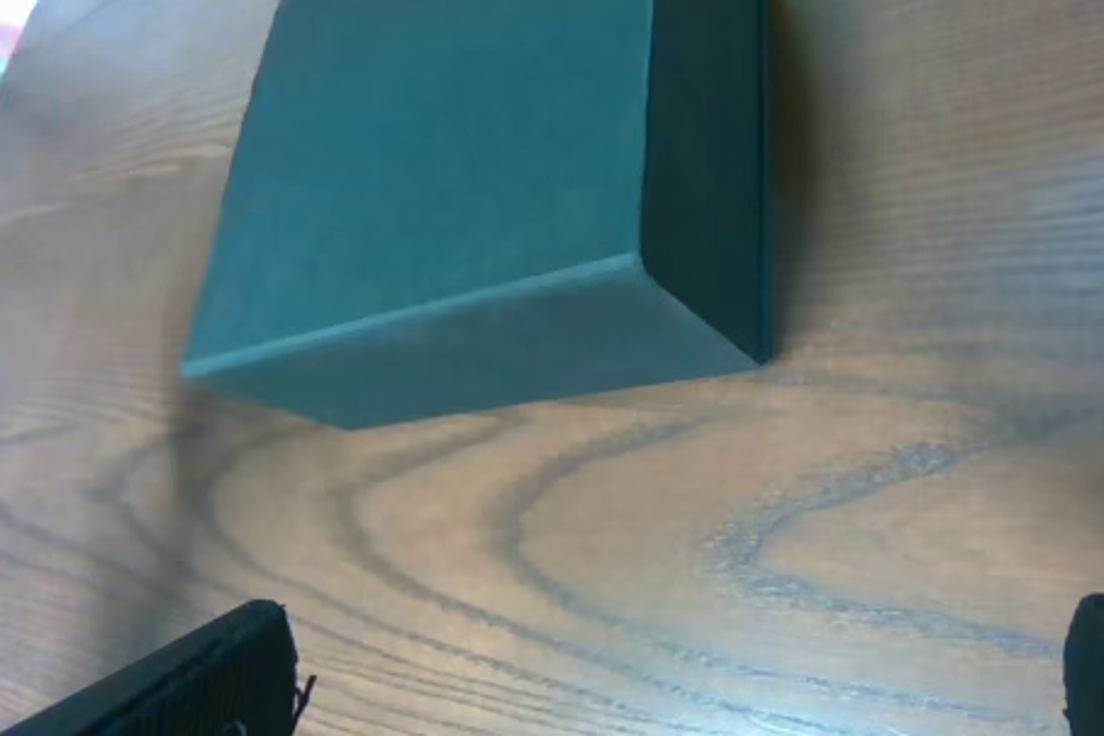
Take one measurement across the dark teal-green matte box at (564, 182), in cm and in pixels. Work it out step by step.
Real span ≈ 21.1 cm
Edge pixels: (230, 182), (766, 182)
Apparent span = 766 - 230 = 536 px
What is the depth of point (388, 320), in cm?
23.9
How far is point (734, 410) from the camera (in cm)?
26.7
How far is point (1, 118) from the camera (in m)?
0.784
